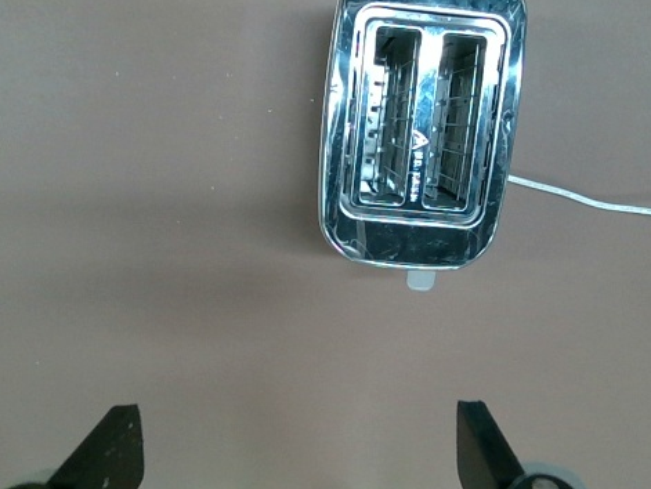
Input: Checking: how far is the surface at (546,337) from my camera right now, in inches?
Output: The surface at (546,337) sits about 25.9 inches away.
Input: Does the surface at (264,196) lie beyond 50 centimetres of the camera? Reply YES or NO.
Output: YES
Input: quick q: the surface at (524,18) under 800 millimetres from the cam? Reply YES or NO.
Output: YES
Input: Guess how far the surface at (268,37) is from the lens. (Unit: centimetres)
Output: Estimated at 57.3 centimetres.
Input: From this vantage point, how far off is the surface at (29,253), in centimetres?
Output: Depth: 62.8 centimetres.
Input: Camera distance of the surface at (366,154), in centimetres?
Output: 44.5 centimetres, roughly.
